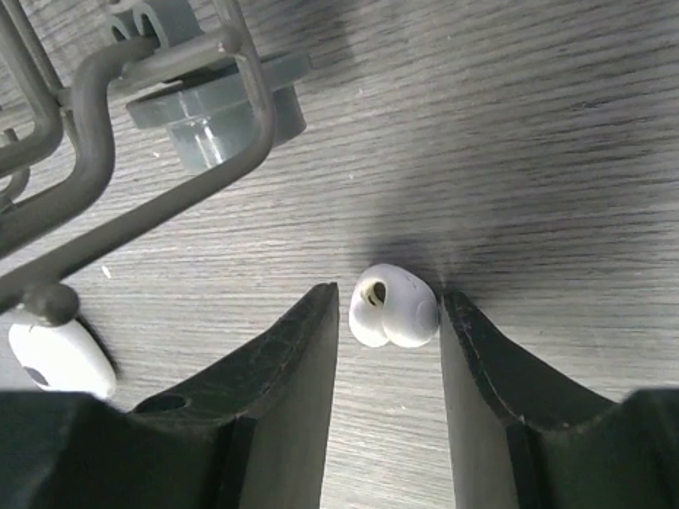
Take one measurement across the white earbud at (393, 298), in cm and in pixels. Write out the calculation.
Real span ~ 2.0 cm
Edge pixels: (393, 266), (393, 343)
Span in the image = 343 - 266 = 77 px
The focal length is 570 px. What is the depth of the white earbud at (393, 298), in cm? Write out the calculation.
Depth = focal length * real span / span in the image = 570 * 2.0 / 77 = 14.8 cm
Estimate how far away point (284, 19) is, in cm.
12.7
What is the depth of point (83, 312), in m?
0.26
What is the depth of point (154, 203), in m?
0.07
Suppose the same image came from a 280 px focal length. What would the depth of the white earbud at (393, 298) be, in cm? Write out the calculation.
Depth = focal length * real span / span in the image = 280 * 2.0 / 77 = 7.3 cm
